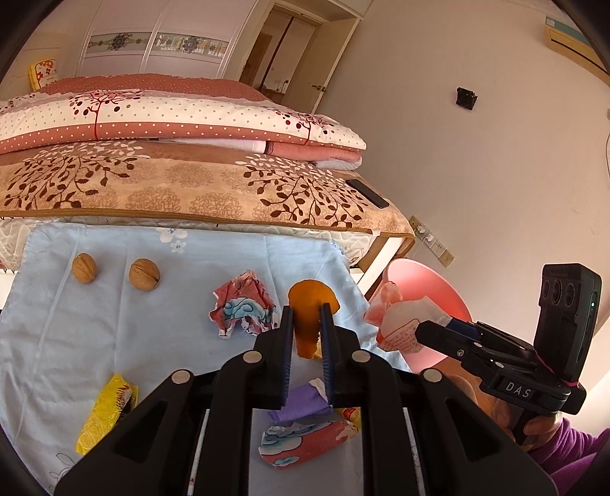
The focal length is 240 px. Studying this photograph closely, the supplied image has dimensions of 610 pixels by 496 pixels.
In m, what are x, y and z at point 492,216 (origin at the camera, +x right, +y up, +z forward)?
(1.086, 0.207, 1.041)

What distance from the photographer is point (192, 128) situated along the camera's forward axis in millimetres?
484

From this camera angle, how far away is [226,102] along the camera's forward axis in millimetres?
521

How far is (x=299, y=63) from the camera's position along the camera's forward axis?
2.608 meters

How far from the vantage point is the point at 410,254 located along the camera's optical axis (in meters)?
1.523

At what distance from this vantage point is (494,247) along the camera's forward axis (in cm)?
103.8

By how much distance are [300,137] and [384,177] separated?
1.277 metres

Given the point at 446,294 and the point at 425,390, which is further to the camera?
the point at 446,294

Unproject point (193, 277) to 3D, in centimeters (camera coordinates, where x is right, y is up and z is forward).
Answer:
(-14.0, -3.2, 26.6)

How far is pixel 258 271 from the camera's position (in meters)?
0.324

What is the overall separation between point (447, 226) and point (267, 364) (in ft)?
5.053

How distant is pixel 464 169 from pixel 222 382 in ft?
5.250

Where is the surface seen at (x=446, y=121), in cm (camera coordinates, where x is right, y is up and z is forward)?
(96.1, 88.8, 120.9)

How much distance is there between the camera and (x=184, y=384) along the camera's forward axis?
60mm

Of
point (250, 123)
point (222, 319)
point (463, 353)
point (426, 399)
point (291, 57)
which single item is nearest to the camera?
point (426, 399)

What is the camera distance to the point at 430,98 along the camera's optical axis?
1270 mm

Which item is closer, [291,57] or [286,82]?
[291,57]

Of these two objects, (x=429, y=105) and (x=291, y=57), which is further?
(x=291, y=57)

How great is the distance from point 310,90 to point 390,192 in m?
1.777

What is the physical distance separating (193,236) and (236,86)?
56.67 inches

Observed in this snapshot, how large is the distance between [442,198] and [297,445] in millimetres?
1555

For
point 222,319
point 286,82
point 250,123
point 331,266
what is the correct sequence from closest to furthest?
point 222,319
point 331,266
point 250,123
point 286,82

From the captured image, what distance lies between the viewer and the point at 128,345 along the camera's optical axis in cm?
16.6
